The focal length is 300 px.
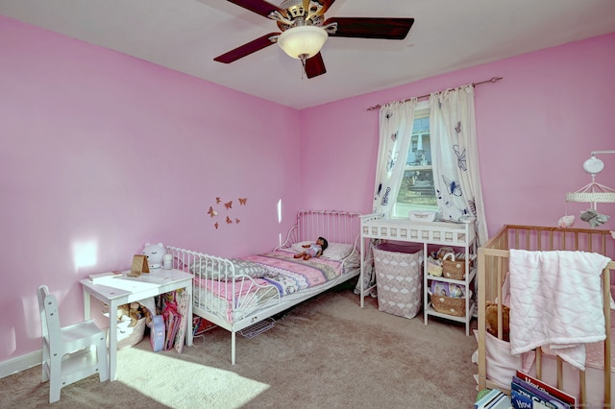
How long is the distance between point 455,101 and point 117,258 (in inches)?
142

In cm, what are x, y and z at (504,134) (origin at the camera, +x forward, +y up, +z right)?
(291, 68, 192)

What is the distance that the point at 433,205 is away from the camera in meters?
3.46

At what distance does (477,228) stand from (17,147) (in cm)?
394

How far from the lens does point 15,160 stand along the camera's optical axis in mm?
2166

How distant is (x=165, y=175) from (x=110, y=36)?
122cm

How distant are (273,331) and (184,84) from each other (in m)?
2.65

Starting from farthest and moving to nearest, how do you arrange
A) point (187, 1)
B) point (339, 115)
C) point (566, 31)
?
point (339, 115) > point (566, 31) > point (187, 1)

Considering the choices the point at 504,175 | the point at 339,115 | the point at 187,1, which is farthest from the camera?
the point at 339,115

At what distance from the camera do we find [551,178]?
2.70m

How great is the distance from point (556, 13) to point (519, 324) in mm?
2165

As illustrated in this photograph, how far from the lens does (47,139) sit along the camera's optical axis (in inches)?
90.4

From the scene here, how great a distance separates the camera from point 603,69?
247cm

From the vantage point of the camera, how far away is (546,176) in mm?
2719

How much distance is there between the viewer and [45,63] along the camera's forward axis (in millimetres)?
2281

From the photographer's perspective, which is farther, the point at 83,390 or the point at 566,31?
the point at 566,31

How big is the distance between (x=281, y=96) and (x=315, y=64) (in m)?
1.98

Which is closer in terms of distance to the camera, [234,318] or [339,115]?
[234,318]

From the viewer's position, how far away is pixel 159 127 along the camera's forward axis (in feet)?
9.62

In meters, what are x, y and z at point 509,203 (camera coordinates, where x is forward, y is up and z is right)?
(2.90, 0.01, 1.96)

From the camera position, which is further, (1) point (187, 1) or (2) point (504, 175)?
(2) point (504, 175)

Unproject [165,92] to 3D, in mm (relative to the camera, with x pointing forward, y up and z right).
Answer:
(2979, 1115, -1412)

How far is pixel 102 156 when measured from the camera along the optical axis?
2568mm
